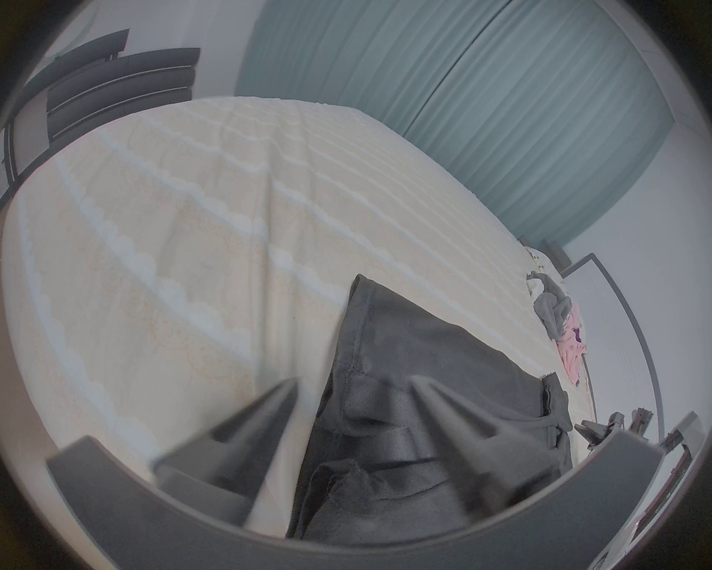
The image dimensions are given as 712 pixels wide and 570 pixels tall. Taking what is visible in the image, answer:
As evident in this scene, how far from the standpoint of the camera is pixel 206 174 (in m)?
0.149

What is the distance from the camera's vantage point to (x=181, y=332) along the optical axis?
0.085m

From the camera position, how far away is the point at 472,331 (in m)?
0.219

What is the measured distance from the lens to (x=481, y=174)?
116.2 centimetres

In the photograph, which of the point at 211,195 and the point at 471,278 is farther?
the point at 471,278

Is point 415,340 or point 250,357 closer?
point 250,357

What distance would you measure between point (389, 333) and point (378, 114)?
5.250 ft

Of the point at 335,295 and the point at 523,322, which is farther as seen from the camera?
the point at 523,322

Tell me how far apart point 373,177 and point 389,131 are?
0.855 m

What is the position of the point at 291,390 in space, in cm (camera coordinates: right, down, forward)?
(-3.3, 5.6, 9.1)

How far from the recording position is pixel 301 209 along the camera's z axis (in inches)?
7.27

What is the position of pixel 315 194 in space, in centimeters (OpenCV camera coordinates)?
(-4.6, -10.4, 21.0)

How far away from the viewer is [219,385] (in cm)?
8.3

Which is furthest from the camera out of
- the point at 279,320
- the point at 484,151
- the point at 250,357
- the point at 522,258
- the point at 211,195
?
the point at 484,151

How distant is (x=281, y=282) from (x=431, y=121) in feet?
5.144

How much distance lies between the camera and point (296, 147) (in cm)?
26.2

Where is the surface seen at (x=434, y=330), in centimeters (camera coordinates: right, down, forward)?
(7.2, 4.2, 16.5)

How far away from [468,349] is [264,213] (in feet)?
0.764

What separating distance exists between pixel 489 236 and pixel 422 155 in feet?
1.978

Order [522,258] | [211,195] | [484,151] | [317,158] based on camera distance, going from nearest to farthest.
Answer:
[211,195], [317,158], [522,258], [484,151]

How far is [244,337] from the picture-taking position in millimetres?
102

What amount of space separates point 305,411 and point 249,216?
15.4 cm

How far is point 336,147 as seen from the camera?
0.339m
